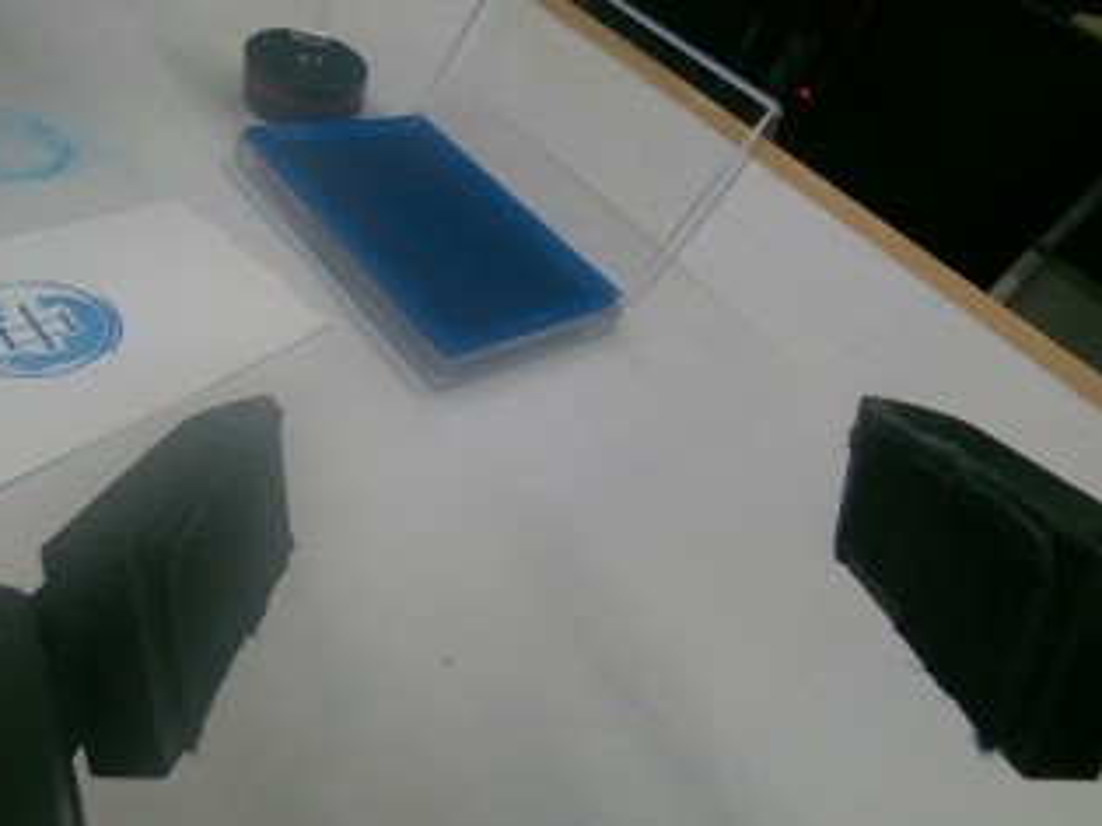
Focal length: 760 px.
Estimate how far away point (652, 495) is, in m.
0.237
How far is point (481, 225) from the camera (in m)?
0.287
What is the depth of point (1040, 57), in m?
1.437
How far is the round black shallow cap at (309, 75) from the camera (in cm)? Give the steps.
Actual size ≈ 4.9 cm
Edge pixels: (246, 75), (365, 75)
Size in the image = 365 - 246 = 119 px
Depth = focal length × actual size / size in the image = 760 × 4.9 / 119 = 31.3 cm
